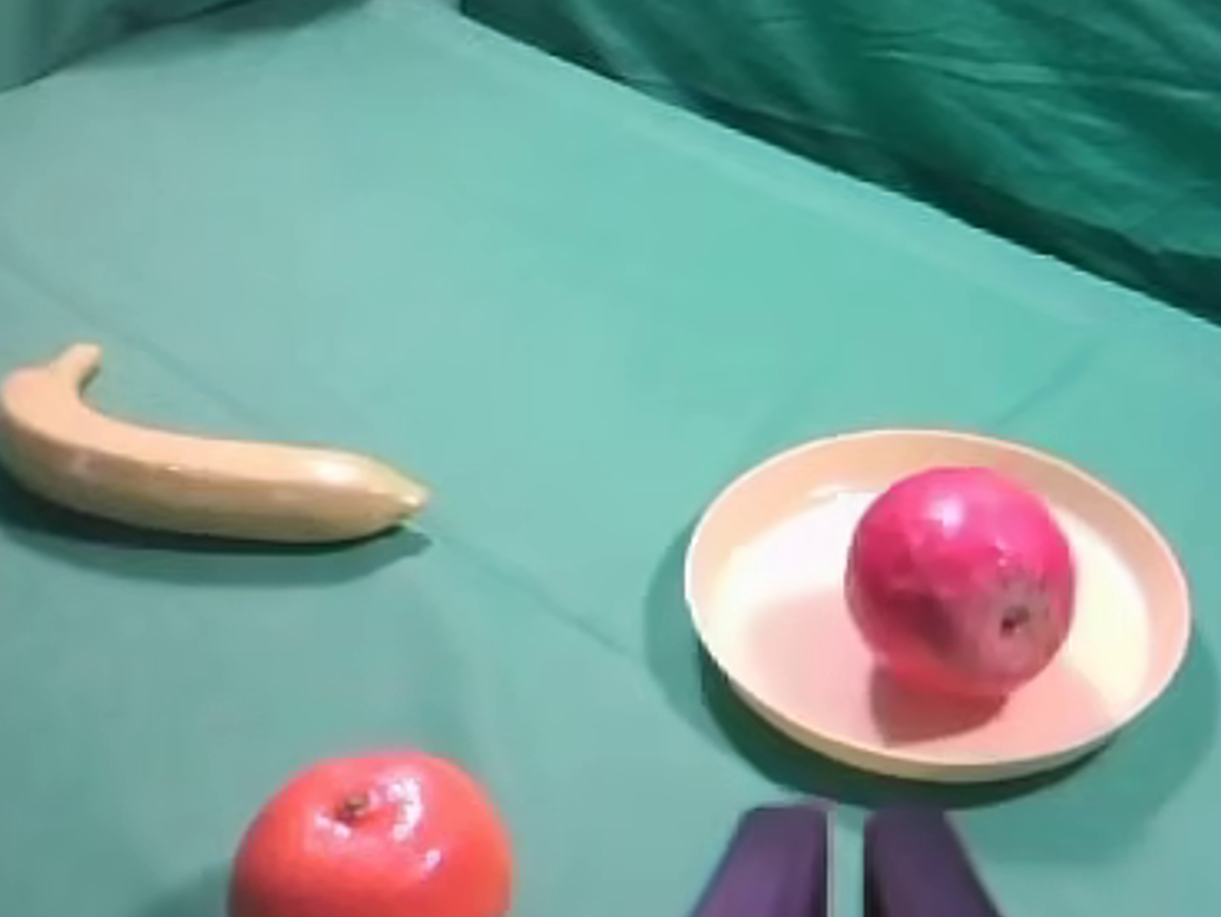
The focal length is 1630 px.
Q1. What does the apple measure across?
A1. 0.076 meters.

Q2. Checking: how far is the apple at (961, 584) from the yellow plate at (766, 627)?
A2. 0.100 meters.

